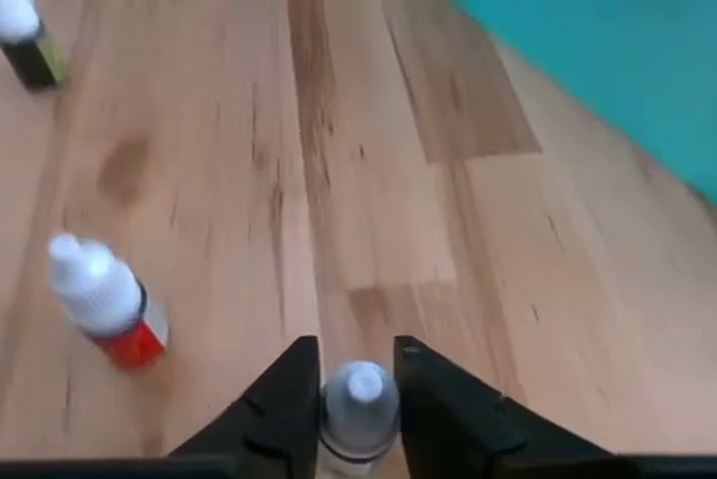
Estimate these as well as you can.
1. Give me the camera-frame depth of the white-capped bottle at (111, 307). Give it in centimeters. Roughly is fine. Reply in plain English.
The camera is separated from the white-capped bottle at (111, 307) by 11 cm.
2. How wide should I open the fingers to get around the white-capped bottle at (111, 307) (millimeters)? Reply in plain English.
From the image, the width of the white-capped bottle at (111, 307) is estimated at 18 mm.
